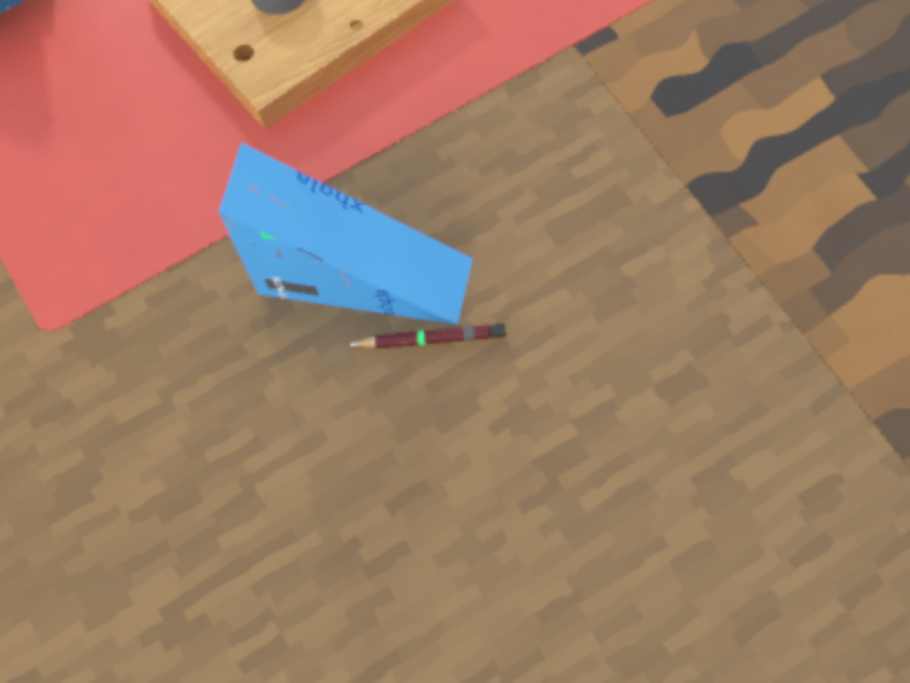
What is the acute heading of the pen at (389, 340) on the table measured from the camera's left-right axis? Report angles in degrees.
3
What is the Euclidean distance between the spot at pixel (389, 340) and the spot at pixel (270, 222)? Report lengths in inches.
5
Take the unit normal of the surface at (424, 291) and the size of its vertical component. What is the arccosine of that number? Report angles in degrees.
39
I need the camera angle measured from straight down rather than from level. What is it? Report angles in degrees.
25
